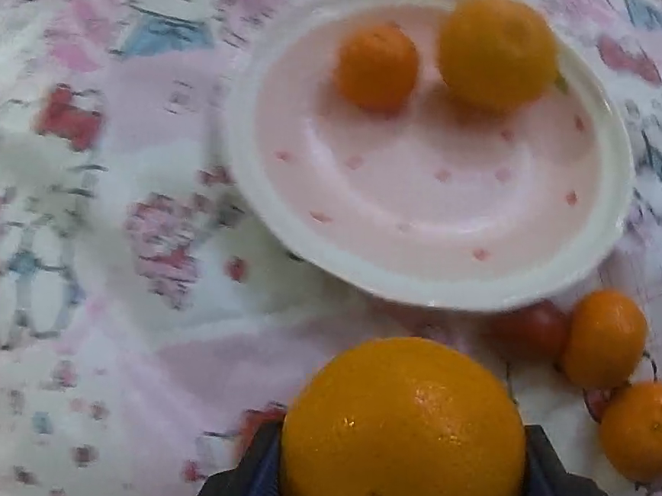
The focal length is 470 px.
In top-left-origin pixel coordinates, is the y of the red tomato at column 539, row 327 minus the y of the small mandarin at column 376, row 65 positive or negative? Positive.
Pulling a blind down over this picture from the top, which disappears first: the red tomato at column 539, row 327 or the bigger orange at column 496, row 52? The bigger orange.
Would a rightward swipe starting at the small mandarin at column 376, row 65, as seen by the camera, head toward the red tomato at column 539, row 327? Yes.
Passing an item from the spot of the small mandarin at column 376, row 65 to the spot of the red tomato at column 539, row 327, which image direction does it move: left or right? Right.
